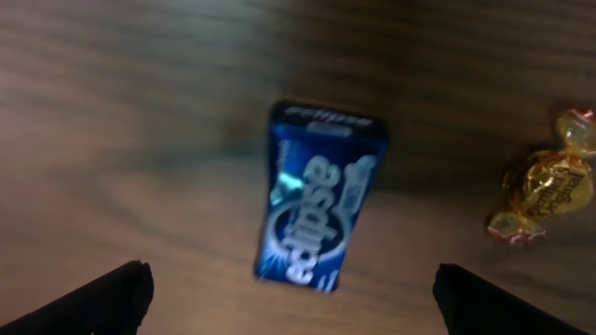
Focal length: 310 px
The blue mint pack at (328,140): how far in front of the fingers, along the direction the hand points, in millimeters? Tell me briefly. The axial distance from the jaws to the blue mint pack at (328,140) is 19 mm.
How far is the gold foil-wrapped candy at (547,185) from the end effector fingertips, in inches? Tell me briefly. Measured from the fingertips, the gold foil-wrapped candy at (547,185) is 3.5 in away.
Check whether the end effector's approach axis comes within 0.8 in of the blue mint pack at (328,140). No.
